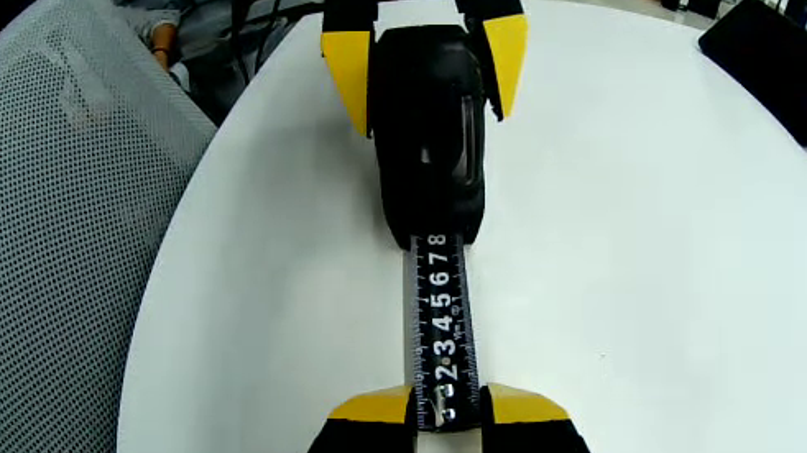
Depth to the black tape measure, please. Around 0.131 m
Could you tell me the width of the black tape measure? Around 0.023 m
